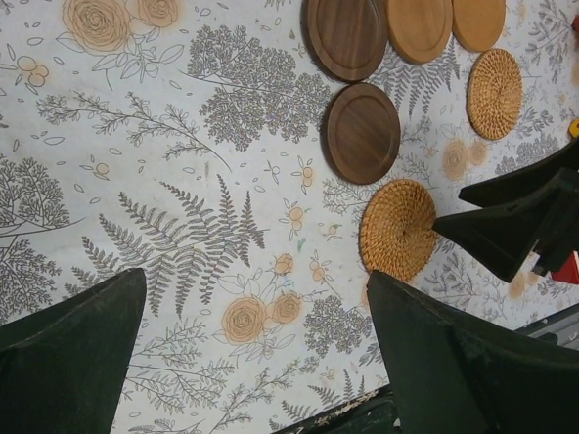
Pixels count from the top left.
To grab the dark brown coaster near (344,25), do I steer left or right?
right
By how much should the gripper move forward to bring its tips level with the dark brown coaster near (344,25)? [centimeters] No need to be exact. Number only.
26
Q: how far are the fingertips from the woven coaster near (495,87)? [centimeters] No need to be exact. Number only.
42
